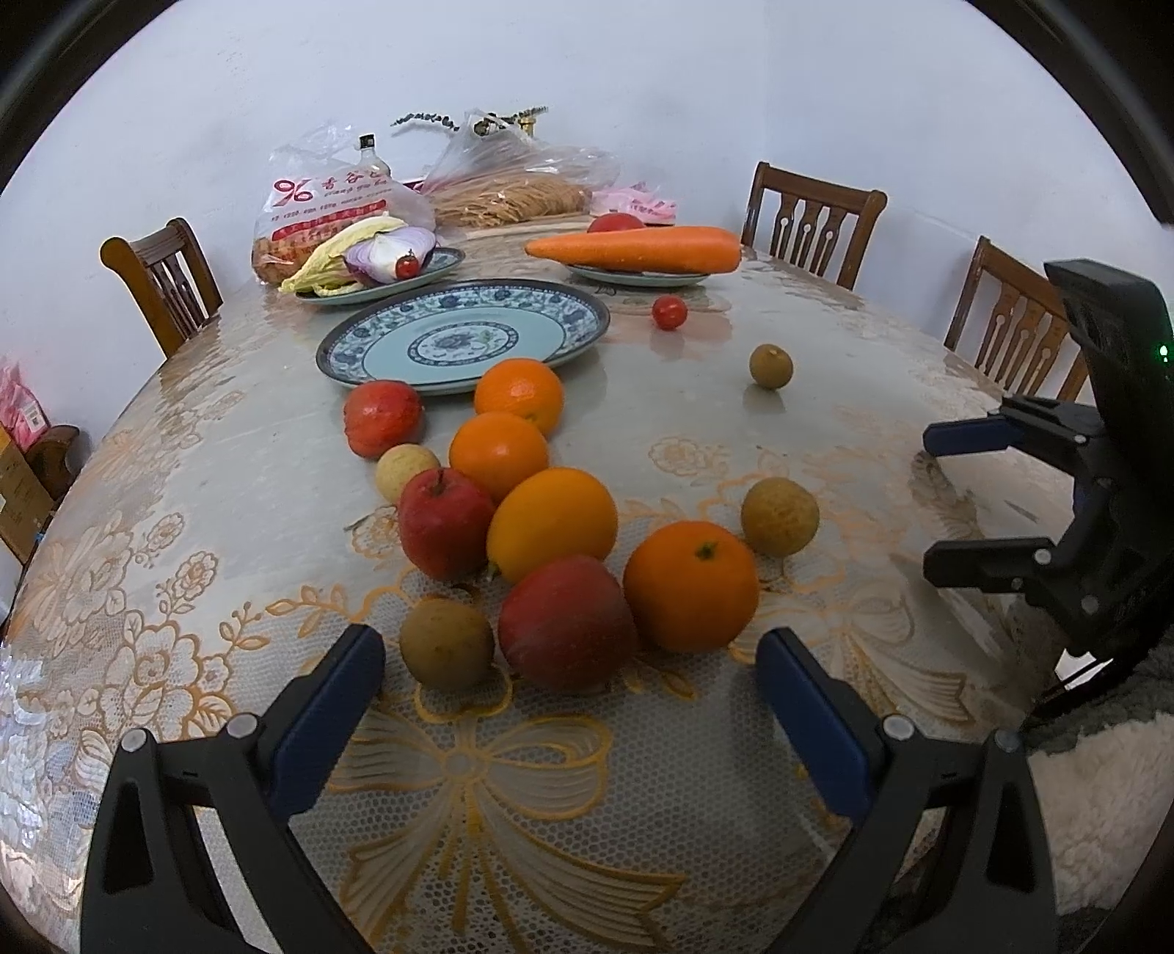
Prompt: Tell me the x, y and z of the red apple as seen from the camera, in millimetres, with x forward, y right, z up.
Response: (92, 0, -25)

